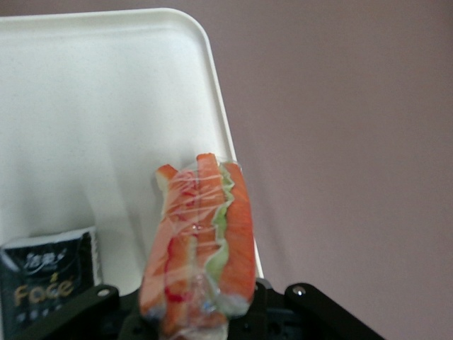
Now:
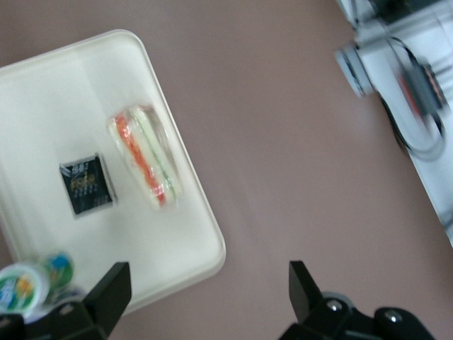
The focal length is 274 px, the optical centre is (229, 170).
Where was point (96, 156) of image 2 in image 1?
[85, 233]
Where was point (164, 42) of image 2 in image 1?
[237, 46]
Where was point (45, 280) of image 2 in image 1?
out of view
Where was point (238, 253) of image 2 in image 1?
out of view
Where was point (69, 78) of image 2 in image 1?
[61, 69]
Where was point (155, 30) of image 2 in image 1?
[225, 22]
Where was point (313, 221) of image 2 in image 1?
out of view
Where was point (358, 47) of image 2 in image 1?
out of view
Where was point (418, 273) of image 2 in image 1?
out of view
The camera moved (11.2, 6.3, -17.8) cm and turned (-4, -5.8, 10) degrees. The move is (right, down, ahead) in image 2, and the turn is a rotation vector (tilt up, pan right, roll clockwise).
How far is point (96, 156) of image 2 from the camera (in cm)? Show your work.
Match in image 1: (85, 233)
Lens distortion: small
Corrected for the turn = (85, 233) rotated by (4, 5.8, -10) degrees = (131, 231)
Parallax in y = 231 − 156 = 75 px
Pixels from centre = 231 − 170 = 61 px
Depth = (focal length × move down − pixels from centre × move ahead) / parallax = (274 × 6.3 − 61 × (-17.8)) / 75 = (1726.2 − (-1085.8)) / 75 = 2812 / 75 = 37.5 cm
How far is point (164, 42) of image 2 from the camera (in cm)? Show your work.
Match in image 1: (237, 46)
Lens distortion: small
Corrected for the turn = (237, 46) rotated by (4, 5.8, -10) degrees = (241, 20)
Parallax in x = 241 − 164 = 77 px
Pixels from centre = 241 − 229 = 12 px
Depth = (focal length × move right − pixels from centre × move ahead) / parallax = (274 × 11.2 − 12 × (-17.8)) / 77 = (3068.8 − (-213.6)) / 77 = 3282.4 / 77 = 42.6 cm
